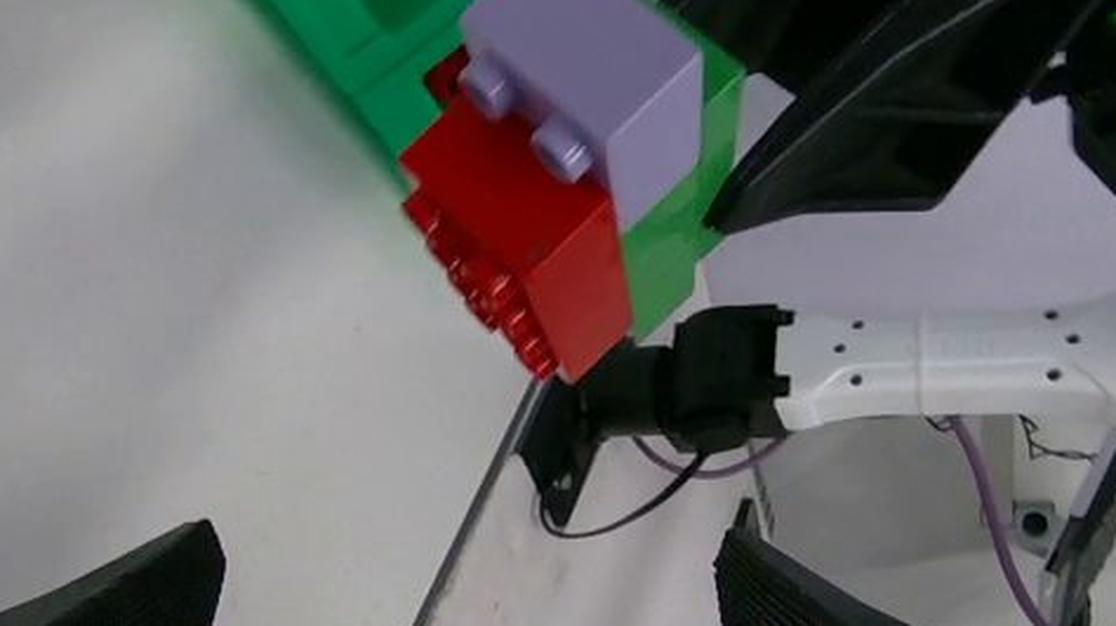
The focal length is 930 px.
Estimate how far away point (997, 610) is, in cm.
123.5
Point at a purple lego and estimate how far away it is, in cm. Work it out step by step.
Pixel: (575, 52)
Edge pixels: (533, 143), (650, 8)
Span in the image = sqrt((650 - 533)^2 + (143 - 8)^2) = 179 px
Physical span: about 2.4 cm
Depth = focal length * physical span / span in the image = 930 * 2.4 / 179 = 12.5 cm
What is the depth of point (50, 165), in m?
0.303
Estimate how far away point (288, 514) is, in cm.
39.9
